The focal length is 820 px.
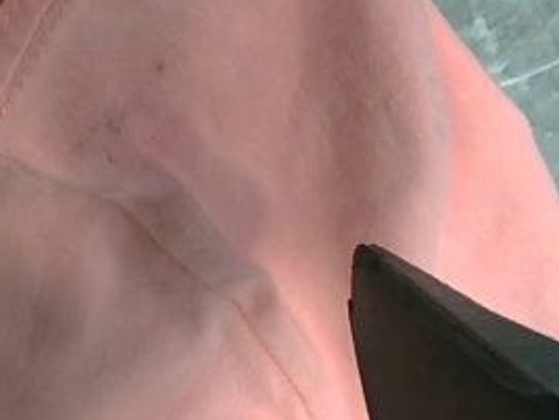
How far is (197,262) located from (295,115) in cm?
3.9

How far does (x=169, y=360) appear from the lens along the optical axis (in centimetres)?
18.8

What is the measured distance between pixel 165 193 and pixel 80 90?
0.031 meters

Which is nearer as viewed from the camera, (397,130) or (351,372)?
(397,130)

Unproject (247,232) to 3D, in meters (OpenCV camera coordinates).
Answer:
(-0.008, 0.005, 0.183)

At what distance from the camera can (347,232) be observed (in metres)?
0.189

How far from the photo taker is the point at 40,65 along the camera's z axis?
0.140 metres

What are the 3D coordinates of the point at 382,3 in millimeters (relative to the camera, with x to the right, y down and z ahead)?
(19, -40, 160)

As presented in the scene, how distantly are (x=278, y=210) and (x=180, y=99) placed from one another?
1.46 inches

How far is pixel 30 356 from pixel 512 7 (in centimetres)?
14.4

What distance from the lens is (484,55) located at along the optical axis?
0.709ft

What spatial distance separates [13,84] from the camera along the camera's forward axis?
139 mm

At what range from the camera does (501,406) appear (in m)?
0.091

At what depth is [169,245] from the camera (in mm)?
177

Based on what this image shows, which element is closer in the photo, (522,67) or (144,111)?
(144,111)

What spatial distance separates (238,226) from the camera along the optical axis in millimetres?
181

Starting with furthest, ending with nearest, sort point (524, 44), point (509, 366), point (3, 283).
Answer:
point (524, 44), point (3, 283), point (509, 366)

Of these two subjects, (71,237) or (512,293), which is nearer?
(71,237)

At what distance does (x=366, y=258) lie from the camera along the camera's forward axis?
0.471ft

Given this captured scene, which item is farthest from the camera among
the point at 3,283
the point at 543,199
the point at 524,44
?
the point at 543,199

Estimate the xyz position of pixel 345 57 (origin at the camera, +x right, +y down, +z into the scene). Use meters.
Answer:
(0.013, -0.031, 0.166)

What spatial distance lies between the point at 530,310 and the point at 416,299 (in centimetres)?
15.1

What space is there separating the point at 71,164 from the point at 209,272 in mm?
45
